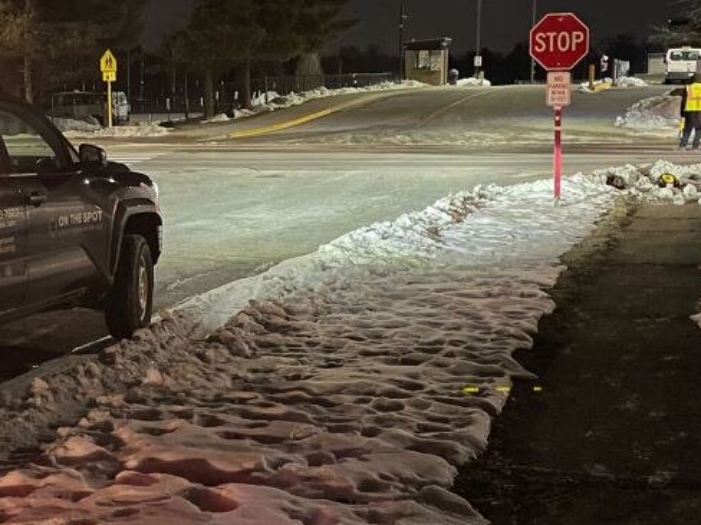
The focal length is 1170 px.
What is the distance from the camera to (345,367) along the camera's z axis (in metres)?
7.48

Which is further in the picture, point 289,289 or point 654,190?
point 654,190

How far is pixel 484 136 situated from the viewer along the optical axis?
36940mm

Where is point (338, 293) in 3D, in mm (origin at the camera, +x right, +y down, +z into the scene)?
(-115, 264, 10130)

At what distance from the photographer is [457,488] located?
18.1ft

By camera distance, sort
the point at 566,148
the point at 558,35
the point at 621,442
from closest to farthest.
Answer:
the point at 621,442 < the point at 558,35 < the point at 566,148

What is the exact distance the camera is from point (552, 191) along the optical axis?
1919cm

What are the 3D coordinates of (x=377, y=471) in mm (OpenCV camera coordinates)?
(114, 961, 5472)

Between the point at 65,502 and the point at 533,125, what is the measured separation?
37196 mm

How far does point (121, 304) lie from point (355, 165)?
17.4 meters

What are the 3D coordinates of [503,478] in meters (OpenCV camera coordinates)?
(0.71, 1.02, 5.71)

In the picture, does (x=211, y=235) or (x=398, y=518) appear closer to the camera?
(x=398, y=518)

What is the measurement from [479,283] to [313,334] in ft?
8.60

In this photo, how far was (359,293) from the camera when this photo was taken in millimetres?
10127

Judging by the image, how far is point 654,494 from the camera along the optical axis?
561 cm

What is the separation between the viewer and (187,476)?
5362mm

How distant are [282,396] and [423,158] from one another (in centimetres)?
2127

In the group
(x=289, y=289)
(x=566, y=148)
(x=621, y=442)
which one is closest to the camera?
(x=621, y=442)

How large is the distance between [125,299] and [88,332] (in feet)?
2.06

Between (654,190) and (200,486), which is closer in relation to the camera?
(200,486)

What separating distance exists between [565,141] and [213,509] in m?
30.8

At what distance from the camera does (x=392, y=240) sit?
13374 mm

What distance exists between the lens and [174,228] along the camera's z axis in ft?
49.5
